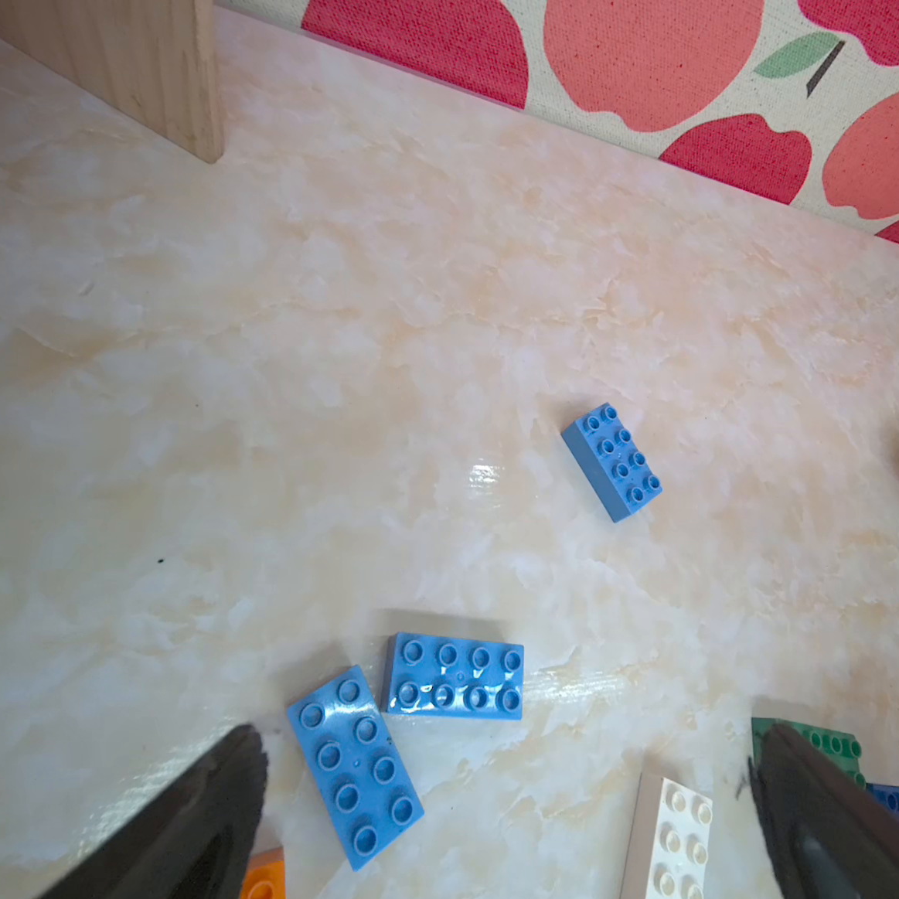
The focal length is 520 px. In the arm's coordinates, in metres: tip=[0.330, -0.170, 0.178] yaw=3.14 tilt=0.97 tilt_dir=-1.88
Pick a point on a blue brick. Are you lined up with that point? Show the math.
Blue brick: at (372, 803)
Spot straight below the gripper: (377, 728)
Offset right in the picture ≈ 0.001 m
Offset up in the picture ≈ -0.026 m
Picture right, in the arm's axes = (cos(yaw), sin(yaw)) = (cos(3.14), sin(3.14)) = (-1.000, 0.002)
Picture up, in the arm's axes = (-sin(yaw), cos(yaw)) = (-0.002, -1.000)
Move = offset right · picture right + offset up · picture up = 0.001 · (-1.000, 0.002) + (-0.026) · (-0.002, -1.000) = (-0.001, 0.026) m
Target = tip + move = (0.330, -0.170) + (-0.001, 0.026) = (0.329, -0.144) m
Distance to move = √((-0.001)² + 0.026²) = 0.026 m
Lined up (within 0.02 m)? 0.026 ≥ 0.02, so no
